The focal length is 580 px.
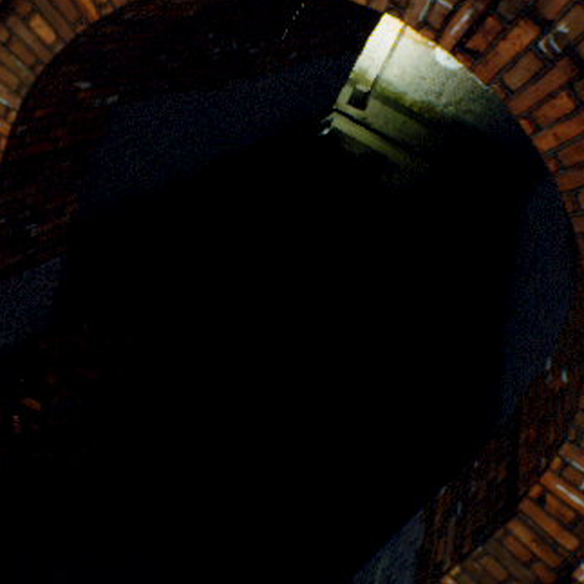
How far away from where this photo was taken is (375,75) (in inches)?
658

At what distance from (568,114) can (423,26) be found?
2.05ft

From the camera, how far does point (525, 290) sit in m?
8.23

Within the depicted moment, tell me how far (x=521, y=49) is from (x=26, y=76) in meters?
2.28

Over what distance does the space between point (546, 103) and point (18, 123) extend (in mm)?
2558

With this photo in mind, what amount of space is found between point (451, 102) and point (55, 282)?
14.6 metres

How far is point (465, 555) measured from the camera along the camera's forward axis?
3.08 m

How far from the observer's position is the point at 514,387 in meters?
6.23

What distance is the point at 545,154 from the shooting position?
7.43ft

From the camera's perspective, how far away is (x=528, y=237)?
398 inches

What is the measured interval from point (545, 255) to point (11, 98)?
24.1 ft

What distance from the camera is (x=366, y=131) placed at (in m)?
16.1

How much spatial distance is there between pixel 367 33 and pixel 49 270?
31.8 ft

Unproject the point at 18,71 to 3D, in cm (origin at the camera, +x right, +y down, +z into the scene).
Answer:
(-139, -112, 279)

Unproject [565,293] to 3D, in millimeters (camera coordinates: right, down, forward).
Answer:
(2879, 7, 6500)

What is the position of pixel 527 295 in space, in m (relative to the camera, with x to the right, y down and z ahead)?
(3.05, 0.03, 7.97)

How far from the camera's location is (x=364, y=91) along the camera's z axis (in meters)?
16.4

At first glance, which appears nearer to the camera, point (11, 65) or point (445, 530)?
point (11, 65)

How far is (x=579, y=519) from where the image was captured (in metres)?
2.63
